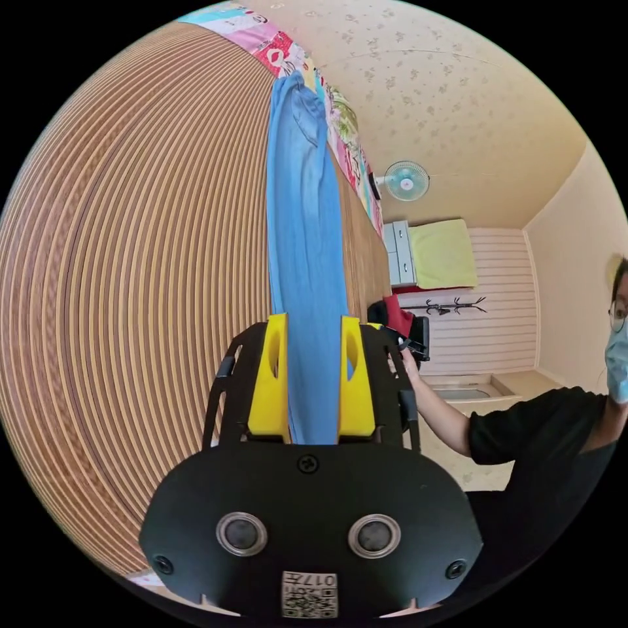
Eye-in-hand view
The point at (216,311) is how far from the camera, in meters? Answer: 0.14 meters
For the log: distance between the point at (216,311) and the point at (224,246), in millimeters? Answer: 57 millimeters
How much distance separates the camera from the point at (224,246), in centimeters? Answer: 14 centimeters
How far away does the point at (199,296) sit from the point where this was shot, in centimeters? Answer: 12 centimeters
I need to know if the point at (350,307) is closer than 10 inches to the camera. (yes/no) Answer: No
